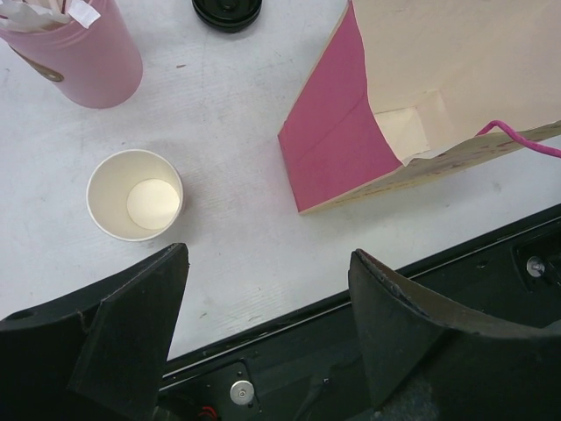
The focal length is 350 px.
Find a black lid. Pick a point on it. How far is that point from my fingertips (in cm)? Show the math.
Where the fingertips would meet: at (267, 254), depth ~ 14.9 cm
Black lid: at (224, 15), depth ~ 43.4 cm
Forward = object depth - fingertip depth = 43.4 - 14.9 = 28.5 cm
Right of the fingertips ~ -6.3 cm
Down from the fingertips ~ -27.0 cm
Straight-line distance = sqrt(forward**2 + right**2 + down**2) = sqrt(28.5**2 + (-6.3)**2 + (-27.0)**2) = 39.8 cm
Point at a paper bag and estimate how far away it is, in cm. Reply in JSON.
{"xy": [412, 76], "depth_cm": 37.7}
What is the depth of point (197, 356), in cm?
41.6
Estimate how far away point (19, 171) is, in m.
0.40
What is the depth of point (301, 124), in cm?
34.5
